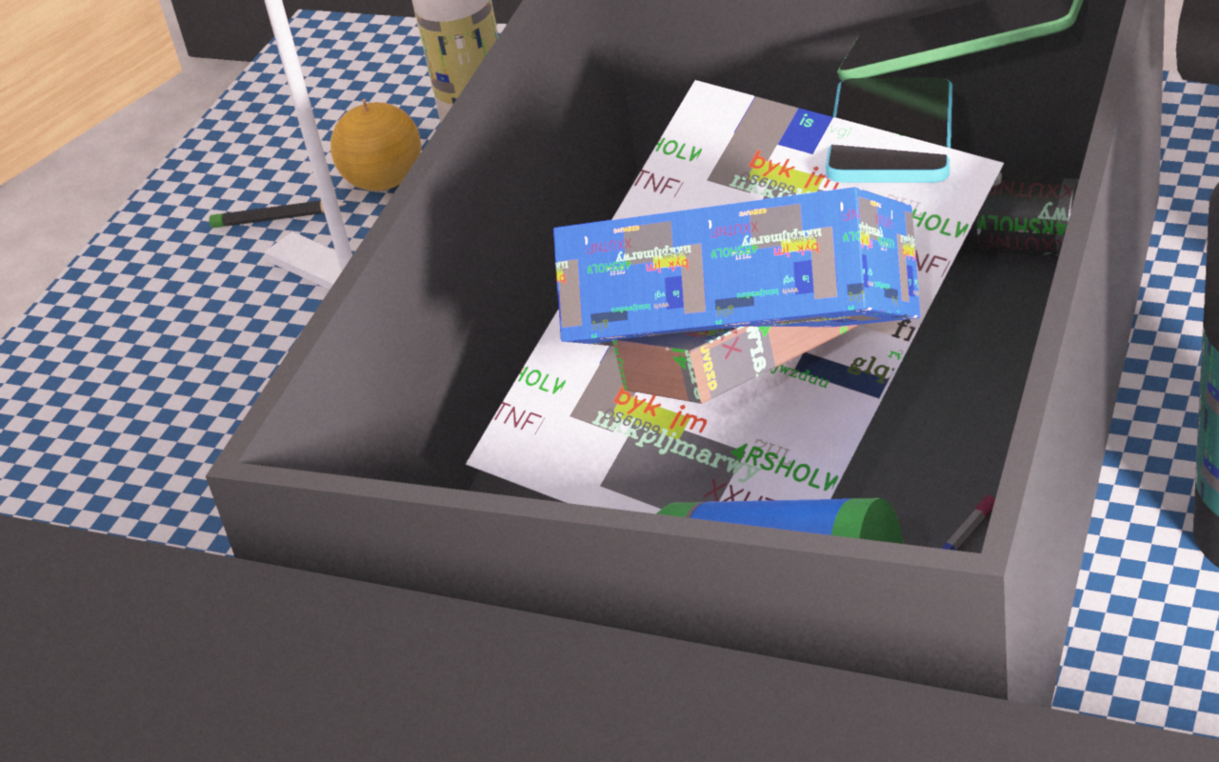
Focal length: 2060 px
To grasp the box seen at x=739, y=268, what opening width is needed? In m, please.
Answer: 0.06 m.
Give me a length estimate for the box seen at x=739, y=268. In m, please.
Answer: 0.19 m.
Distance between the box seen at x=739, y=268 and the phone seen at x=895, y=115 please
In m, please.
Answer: 0.28 m.
